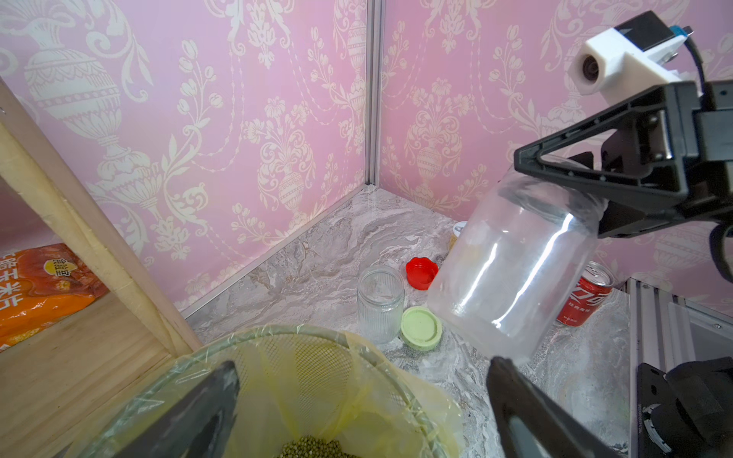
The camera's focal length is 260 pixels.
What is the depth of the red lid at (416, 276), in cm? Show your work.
Physical span ≈ 7.4 cm
Edge pixels: (411, 286), (428, 258)
Apparent span = √((428 − 411)² + (286 − 258)²) = 33 px
Distance from the camera = focal length × physical span ÷ apparent span = 260 × 7.4 ÷ 33 = 58.3 cm
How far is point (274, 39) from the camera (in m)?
0.496
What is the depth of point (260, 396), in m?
0.243
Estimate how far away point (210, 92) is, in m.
0.445
